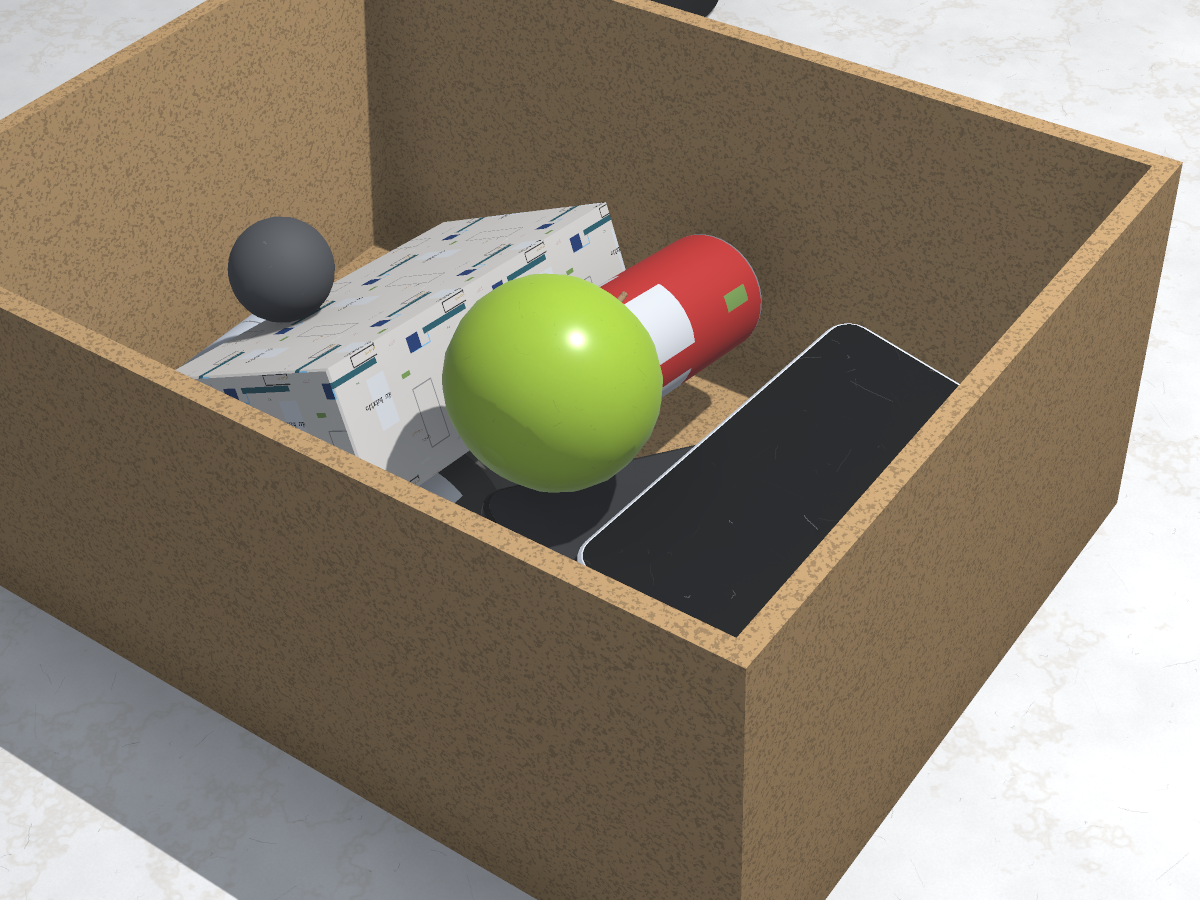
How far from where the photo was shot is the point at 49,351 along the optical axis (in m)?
0.652

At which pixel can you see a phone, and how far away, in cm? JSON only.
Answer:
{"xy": [770, 479], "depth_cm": 69.8}

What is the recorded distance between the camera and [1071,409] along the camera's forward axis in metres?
0.694

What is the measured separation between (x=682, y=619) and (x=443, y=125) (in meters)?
0.446

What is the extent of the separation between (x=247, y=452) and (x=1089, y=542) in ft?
1.203

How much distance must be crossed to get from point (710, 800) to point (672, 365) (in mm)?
245

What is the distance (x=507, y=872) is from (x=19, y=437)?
241mm

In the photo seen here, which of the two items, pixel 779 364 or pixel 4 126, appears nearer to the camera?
pixel 4 126

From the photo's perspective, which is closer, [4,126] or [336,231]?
[4,126]

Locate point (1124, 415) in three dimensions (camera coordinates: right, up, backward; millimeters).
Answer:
(211, 14, -763)

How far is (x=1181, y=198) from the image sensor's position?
97.9cm

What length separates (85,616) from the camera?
0.761 meters

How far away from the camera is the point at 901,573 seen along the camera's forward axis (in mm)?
599

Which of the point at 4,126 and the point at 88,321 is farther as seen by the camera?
the point at 88,321

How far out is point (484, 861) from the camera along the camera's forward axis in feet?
2.212

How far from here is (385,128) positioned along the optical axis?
94.2cm

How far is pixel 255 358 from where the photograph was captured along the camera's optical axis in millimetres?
735

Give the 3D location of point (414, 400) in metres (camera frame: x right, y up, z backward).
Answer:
(-0.071, 0.019, -0.724)
